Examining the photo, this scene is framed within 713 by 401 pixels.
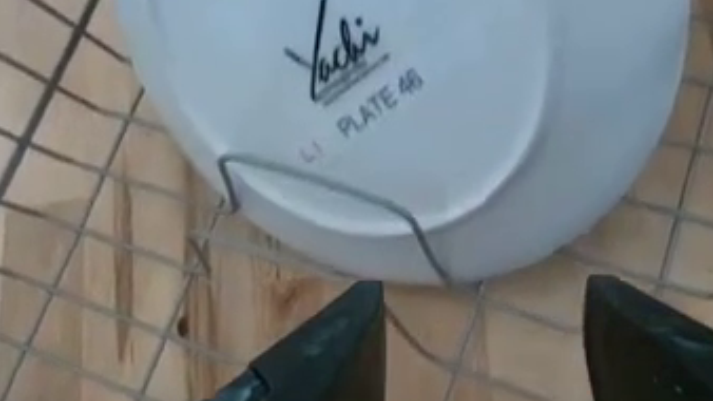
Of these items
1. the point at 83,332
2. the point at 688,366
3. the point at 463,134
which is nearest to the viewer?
the point at 688,366

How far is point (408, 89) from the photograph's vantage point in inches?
8.36

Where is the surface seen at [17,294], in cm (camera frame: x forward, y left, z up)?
(33.3, 15.6, -4.4)

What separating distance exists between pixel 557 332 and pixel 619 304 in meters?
0.179

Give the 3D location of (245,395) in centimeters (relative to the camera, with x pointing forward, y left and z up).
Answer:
(7.0, 1.1, -2.0)

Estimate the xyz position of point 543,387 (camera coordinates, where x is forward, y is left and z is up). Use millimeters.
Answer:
(256, -71, -71)

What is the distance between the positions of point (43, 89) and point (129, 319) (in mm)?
137

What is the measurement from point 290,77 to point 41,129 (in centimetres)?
18.6

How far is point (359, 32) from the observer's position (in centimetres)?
21.2

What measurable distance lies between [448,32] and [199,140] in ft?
0.353

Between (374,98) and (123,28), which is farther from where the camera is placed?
(123,28)

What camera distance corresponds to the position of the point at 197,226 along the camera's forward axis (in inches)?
12.49

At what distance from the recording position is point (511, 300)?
0.880 feet

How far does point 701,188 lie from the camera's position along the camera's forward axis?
0.850 feet

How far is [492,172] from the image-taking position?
0.694 feet

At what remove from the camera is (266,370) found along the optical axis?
0.076 m

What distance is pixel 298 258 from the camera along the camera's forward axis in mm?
299

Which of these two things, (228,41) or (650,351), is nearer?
(650,351)

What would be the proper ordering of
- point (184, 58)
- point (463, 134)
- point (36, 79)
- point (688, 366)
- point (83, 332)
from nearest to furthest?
point (688, 366), point (463, 134), point (184, 58), point (83, 332), point (36, 79)

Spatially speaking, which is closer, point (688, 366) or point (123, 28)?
point (688, 366)

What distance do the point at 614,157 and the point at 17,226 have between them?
27.9 cm

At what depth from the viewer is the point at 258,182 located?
0.836 feet

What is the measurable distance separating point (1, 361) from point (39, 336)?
0.069ft
